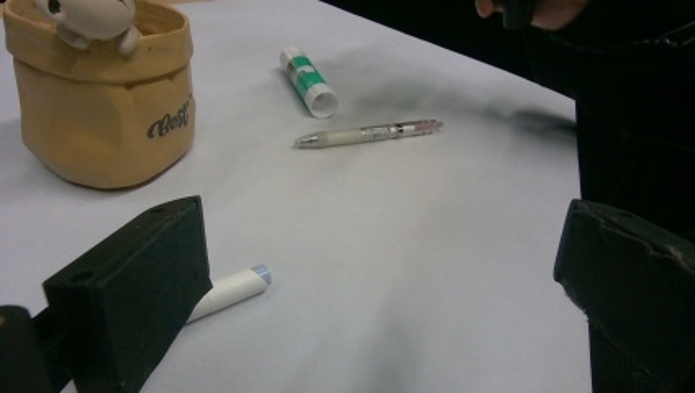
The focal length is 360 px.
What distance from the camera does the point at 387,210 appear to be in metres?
0.229

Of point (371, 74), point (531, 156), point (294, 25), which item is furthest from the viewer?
point (294, 25)

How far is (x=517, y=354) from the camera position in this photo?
0.550 feet

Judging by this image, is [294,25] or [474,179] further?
[294,25]

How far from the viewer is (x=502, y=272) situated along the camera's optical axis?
0.208 m

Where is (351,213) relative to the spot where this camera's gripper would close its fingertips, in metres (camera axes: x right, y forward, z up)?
(-0.007, 0.104, -0.003)

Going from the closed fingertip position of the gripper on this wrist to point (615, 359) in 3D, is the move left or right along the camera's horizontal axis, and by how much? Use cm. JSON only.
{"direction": "right", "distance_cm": 4.3}

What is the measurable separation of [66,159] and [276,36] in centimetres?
32.2

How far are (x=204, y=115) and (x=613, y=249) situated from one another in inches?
10.30

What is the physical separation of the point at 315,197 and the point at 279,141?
0.064 metres

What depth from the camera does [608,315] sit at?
0.070 metres

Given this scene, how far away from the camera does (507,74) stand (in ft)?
1.717

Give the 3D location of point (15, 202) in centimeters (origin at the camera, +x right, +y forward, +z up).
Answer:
(-15.9, 16.9, -0.2)

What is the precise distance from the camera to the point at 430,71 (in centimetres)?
46.4

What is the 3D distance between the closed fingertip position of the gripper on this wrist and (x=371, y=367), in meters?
0.072

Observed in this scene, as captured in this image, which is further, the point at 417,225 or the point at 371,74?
the point at 371,74

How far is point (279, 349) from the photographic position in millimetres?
145

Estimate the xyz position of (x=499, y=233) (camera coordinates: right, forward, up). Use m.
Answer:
(0.101, 0.236, -0.024)

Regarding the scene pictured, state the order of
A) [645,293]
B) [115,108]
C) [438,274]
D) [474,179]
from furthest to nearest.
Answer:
1. [474,179]
2. [438,274]
3. [115,108]
4. [645,293]

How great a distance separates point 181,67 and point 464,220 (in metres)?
0.193

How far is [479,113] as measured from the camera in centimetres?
38.8

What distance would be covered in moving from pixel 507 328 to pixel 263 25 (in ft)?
1.448

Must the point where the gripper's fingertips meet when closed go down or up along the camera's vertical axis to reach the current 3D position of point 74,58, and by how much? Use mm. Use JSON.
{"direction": "up", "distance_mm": 65}

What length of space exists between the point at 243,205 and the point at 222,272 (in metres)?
0.048

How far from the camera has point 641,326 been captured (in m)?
0.063

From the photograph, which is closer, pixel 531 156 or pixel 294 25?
pixel 531 156

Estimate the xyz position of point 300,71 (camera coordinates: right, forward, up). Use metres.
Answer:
(-0.041, 0.313, 0.111)
